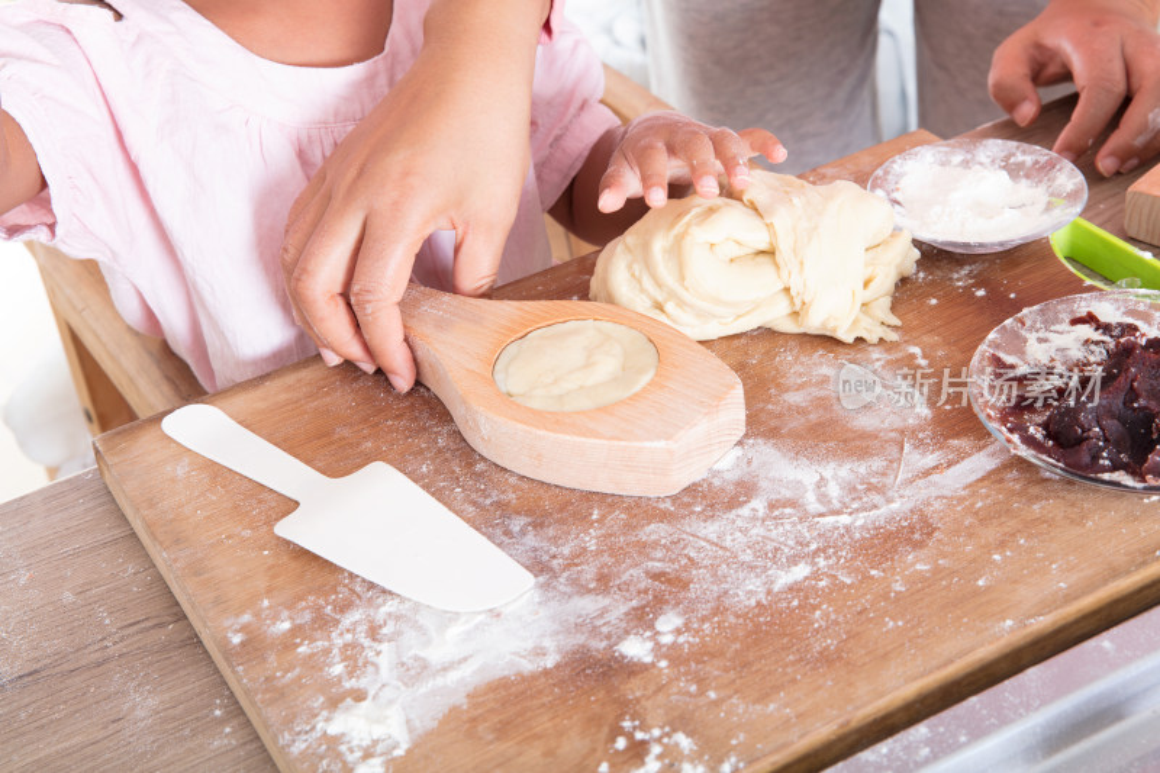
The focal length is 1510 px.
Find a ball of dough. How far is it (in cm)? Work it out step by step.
Pixel: (764, 263)
Edges: (596, 266), (915, 257)
Size in pixels = √((915 − 596)² + (266 − 257)²) = 319 px
True size ≈ 17.7 cm
Distance = focal length × true size / size in pixels = 1510 × 17.7 / 319 = 83.8 cm
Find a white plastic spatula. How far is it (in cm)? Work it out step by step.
Pixel: (364, 518)
Edges: (167, 416), (515, 596)
Size in pixels = √((515 − 167)² + (596 − 416)²) = 392 px
True size ≈ 19.5 cm
Distance = focal length × true size / size in pixels = 1510 × 19.5 / 392 = 75.1 cm
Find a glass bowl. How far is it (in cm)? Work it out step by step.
Pixel: (979, 192)
Edges: (866, 186), (1086, 195)
Size in pixels = √((1086 − 866)² + (195 − 186)²) = 220 px
True size ≈ 13.1 cm
Distance = focal length × true size / size in pixels = 1510 × 13.1 / 220 = 89.9 cm
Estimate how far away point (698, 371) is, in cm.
78.0
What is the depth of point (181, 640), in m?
0.744
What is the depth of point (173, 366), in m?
1.043
